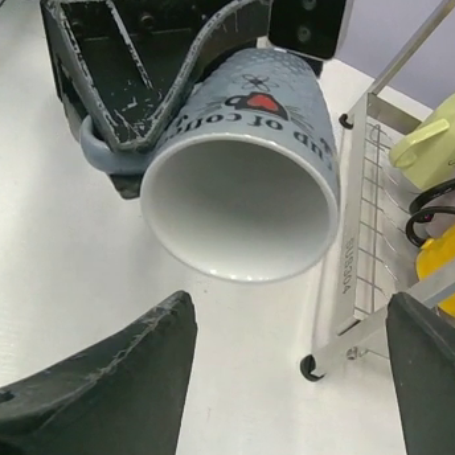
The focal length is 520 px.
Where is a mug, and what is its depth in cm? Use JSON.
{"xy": [240, 184], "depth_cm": 20.2}
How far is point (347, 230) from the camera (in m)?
0.507
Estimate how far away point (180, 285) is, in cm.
43.9
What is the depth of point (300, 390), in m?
0.441
